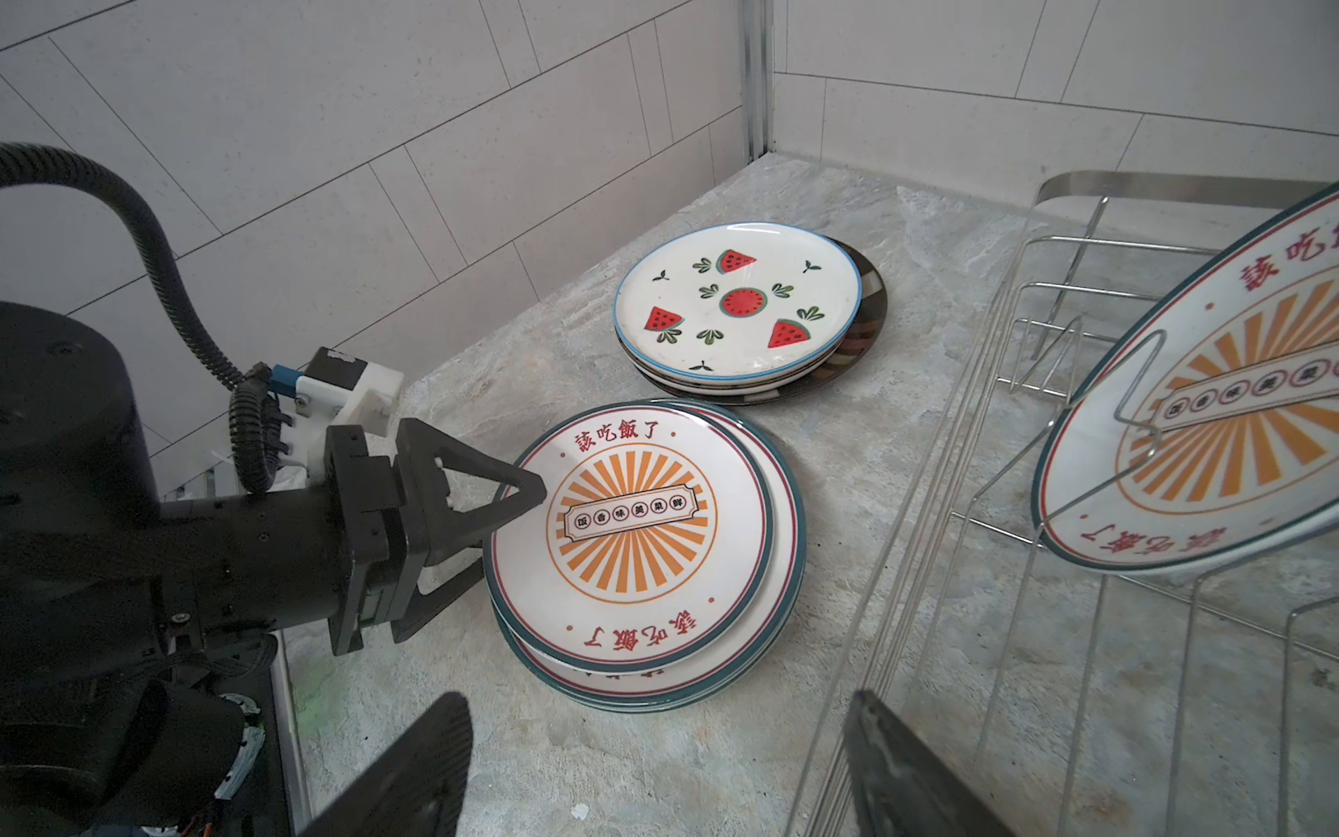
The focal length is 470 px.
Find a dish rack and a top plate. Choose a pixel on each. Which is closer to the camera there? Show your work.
Dish rack: pixel (1123, 704), depth ~ 22.1 cm
Top plate: pixel (741, 300), depth ~ 41.1 cm
Compare the depths: 22.1 < 41.1
Closer to the camera: dish rack
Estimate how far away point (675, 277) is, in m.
0.450
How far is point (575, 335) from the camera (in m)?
0.490
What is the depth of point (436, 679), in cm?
30.4
